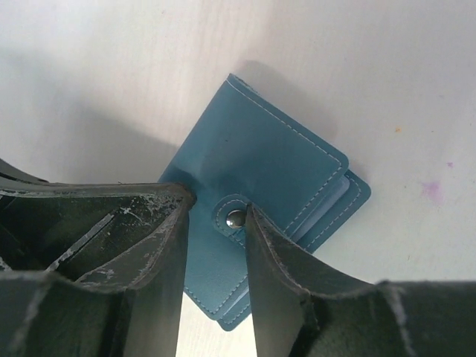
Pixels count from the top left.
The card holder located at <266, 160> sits 140 millimeters from the camera.
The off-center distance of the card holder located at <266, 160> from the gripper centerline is 22 millimeters to the right.
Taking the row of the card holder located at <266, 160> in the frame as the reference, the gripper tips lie below it.
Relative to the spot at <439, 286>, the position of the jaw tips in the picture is higher.
